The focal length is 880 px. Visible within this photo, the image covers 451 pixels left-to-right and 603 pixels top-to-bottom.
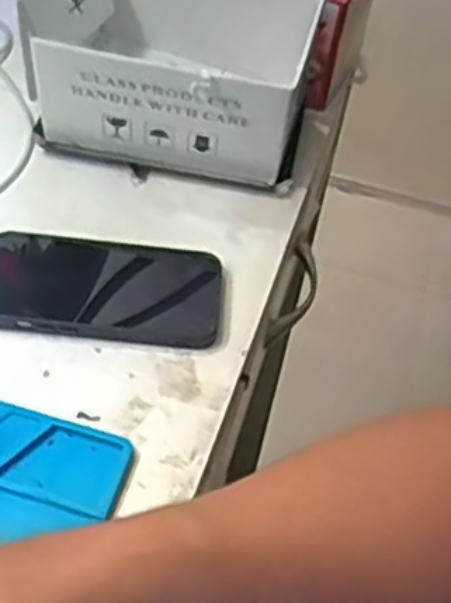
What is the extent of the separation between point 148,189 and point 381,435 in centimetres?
31.5

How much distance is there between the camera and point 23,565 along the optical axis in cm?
29.5

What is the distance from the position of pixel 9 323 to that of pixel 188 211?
0.16m

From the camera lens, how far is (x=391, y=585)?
0.35 m

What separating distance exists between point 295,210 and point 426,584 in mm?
329

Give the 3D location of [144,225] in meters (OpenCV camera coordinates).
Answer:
(-0.055, -0.051, 0.594)

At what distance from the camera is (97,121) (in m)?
0.62

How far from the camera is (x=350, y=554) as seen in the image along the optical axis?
344 mm

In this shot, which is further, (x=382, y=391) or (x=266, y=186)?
(x=382, y=391)

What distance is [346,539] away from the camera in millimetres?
345

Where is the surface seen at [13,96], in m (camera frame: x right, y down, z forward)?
(-0.170, -0.164, 0.699)

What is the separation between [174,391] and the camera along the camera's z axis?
510 mm

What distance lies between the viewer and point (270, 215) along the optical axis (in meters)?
0.62

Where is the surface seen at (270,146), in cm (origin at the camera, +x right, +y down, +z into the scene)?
(3.0, -10.6, 61.0)

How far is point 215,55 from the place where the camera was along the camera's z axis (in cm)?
69.6

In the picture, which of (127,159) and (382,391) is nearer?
(127,159)

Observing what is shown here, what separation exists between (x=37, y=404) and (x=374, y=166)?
1.39 metres

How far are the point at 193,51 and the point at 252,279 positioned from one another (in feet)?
0.75

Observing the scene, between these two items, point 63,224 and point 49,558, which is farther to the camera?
point 63,224

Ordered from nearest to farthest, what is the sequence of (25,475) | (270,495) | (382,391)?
(270,495) → (25,475) → (382,391)

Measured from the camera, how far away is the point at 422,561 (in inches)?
13.88

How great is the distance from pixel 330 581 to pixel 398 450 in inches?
2.47

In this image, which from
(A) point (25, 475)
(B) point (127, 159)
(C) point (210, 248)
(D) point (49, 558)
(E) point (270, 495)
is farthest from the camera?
(B) point (127, 159)
